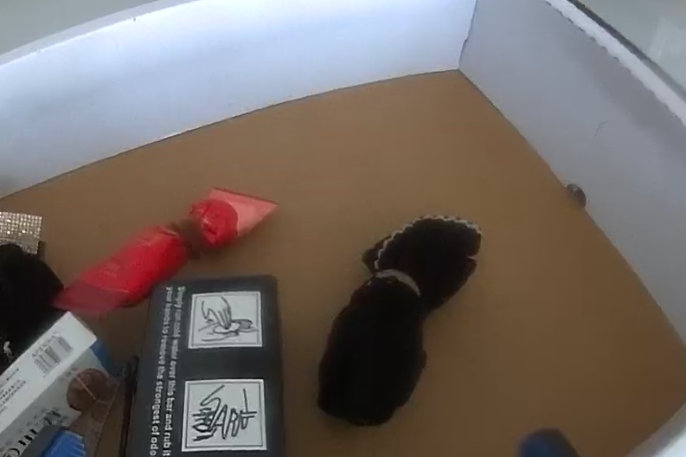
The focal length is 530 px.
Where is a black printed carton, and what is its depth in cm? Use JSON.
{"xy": [212, 379], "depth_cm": 20.2}
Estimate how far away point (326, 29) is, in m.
0.314
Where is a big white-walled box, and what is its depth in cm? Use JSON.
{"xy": [150, 24], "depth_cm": 26.6}
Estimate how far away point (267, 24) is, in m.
0.296
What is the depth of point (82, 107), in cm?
29.2
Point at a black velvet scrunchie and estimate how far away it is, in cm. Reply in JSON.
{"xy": [387, 331], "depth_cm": 21.6}
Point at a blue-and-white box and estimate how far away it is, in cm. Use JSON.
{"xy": [11, 422], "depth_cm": 19.5}
